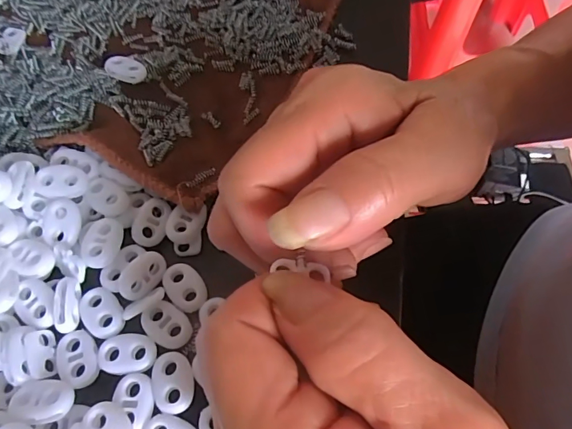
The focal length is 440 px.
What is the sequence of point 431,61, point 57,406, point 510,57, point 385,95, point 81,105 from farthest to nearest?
point 431,61 → point 81,105 → point 510,57 → point 57,406 → point 385,95

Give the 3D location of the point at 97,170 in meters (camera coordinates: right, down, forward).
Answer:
(-0.089, -0.021, 0.207)

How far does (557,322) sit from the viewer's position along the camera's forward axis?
262mm

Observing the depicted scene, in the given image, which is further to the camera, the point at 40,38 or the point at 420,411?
the point at 40,38

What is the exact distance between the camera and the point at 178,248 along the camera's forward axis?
0.648 ft

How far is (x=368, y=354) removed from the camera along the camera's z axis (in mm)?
98

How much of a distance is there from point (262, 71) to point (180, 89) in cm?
4.7

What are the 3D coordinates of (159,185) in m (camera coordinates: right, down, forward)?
(-0.057, -0.013, 0.198)

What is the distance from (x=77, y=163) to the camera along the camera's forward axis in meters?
0.21

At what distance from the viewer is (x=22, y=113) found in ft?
0.75

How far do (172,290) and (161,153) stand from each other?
0.07m

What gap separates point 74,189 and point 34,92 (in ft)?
0.26

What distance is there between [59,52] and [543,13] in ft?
4.92

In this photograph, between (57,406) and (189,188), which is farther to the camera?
(189,188)

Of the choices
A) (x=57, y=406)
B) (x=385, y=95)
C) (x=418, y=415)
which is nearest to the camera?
(x=418, y=415)

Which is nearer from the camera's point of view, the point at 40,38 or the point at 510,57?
the point at 510,57

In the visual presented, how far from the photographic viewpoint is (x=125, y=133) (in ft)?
0.73

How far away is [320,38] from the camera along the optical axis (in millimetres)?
258

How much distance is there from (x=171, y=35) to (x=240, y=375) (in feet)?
0.74

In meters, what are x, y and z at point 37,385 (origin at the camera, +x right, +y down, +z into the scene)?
(-0.094, 0.064, 0.166)

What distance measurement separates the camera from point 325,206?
120 mm

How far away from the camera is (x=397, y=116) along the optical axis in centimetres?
13.8

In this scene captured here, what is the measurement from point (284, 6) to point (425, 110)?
6.88 inches
